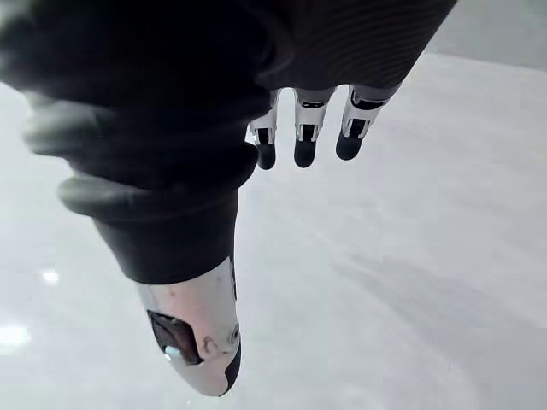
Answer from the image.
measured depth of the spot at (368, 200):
31.4 centimeters
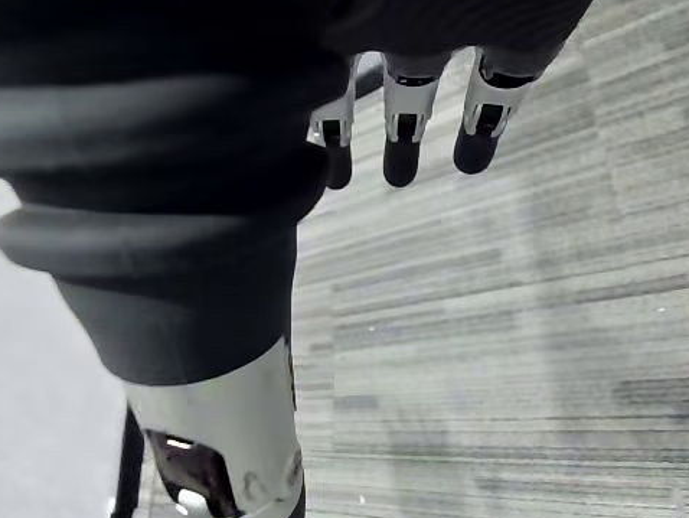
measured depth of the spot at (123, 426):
101.0 centimeters
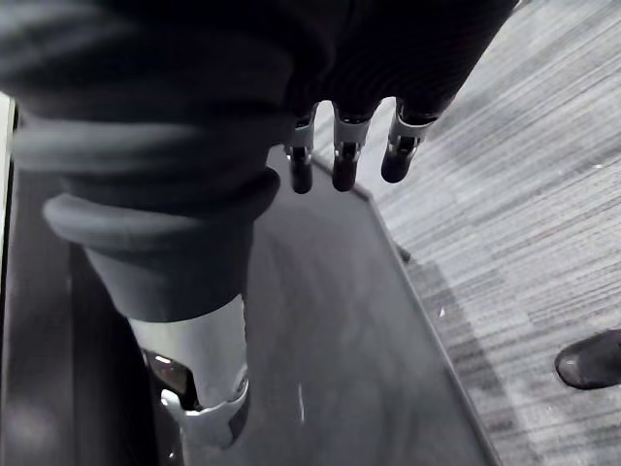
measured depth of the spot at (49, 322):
9.0 centimeters
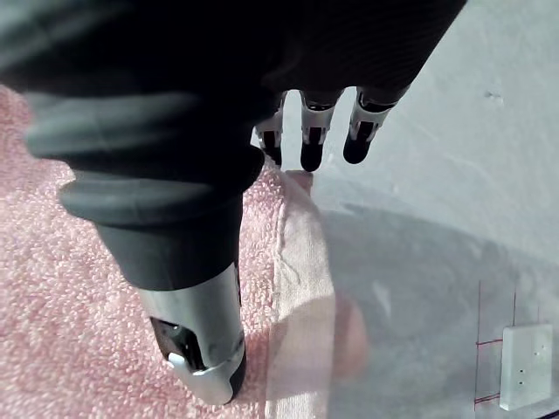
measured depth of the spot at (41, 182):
12.9 centimeters
